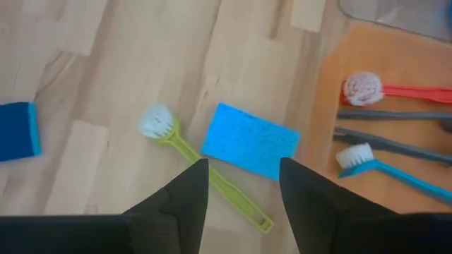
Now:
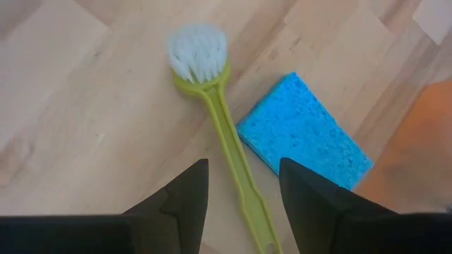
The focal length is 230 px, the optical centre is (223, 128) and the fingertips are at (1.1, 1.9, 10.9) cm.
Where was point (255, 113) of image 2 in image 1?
[206, 137]
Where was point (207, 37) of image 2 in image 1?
[156, 111]
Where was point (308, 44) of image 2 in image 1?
[226, 77]
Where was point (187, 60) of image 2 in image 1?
[150, 129]
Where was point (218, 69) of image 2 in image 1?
[170, 125]
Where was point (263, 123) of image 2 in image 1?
[213, 141]
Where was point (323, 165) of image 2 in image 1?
[264, 148]
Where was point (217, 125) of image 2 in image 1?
[184, 155]
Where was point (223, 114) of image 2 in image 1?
[186, 148]
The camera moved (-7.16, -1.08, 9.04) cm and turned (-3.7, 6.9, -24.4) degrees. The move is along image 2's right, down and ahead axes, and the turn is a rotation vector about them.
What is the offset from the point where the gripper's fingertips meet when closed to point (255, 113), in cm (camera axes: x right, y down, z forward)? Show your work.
Match in image 1: (206, 137)
Lens distortion: small
Corrected for the turn = (206, 137) rotated by (3.7, -6.9, 24.4) degrees = (179, 109)
Parallax in x = 179 - 255 = -76 px
Pixels from centre = 179 - 223 = -44 px
Depth = (focal length × move right - pixels from centre × move ahead) / parallax = (230 × (-7.16) - (-44) × 9.04) / (-76) = (-1646.8 - (-397.76)) / (-76) = -1249.04 / (-76) = 16.4 cm
Right of the camera = (x - centre x) × depth / focal length = (255 - 223) × 16.4 / 230 = 2.3 cm
Down from the camera = (y - centre y) × depth / focal length = (113 - 128) × 16.4 / 230 = -1.1 cm
Offset = (right, down, depth) - fingertips = (2.3, -1.1, 16.4) - (1.1, 1.9, 10.9) = (1.2, -3.0, 5.5) cm
Between the fingers? no
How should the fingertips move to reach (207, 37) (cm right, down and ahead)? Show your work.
Match in image 1: (156, 111)
Lens distortion: small
Corrected for the turn = (156, 111) rotated by (3.7, -6.9, 24.4) degrees = (142, 62)
Parallax in x = 142 - 207 = -65 px
Pixels from centre = 142 - 223 = -81 px
Depth = (focal length × move right - pixels from centre × move ahead) / parallax = (230 × (-7.16) - (-81) × 9.04) / (-65) = (-1646.8 - (-732.24)) / (-65) = -914.56 / (-65) = 14.1 cm
Right of the camera = (x - centre x) × depth / focal length = (207 - 223) × 14.1 / 230 = -1.0 cm
Down from the camera = (y - centre y) × depth / focal length = (37 - 128) × 14.1 / 230 = -5.6 cm
Offset = (right, down, depth) - fingertips = (-1.0, -5.6, 14.1) - (1.1, 1.9, 10.9) = (-2.1, -7.5, 3.2) cm
Between the fingers? no
